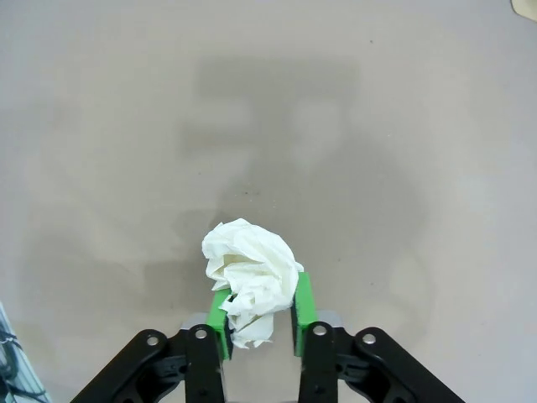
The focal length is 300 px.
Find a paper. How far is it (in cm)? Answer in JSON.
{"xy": [252, 262], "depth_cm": 12.8}
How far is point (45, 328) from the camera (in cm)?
17.0
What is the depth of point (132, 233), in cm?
15.3
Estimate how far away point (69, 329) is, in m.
0.169
